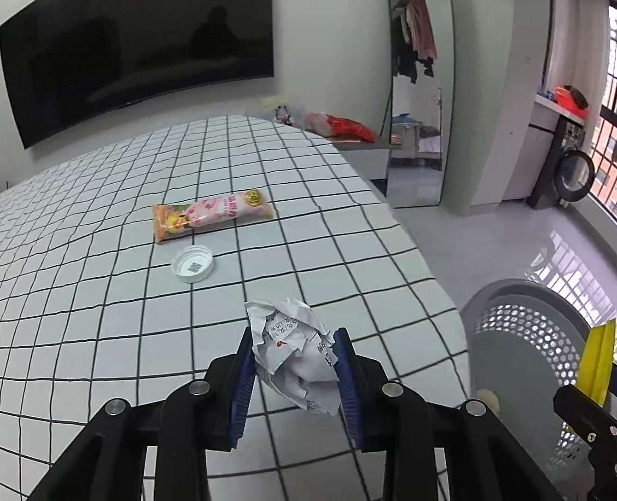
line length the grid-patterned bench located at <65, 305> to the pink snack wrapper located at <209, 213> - 18.6 cm
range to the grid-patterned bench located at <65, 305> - 20.5 cm
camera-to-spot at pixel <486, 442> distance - 4.8 cm
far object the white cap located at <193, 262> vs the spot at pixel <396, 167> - the spot at pixel <396, 167>
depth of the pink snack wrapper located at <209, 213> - 27.1 cm
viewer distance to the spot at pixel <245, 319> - 21.0 cm
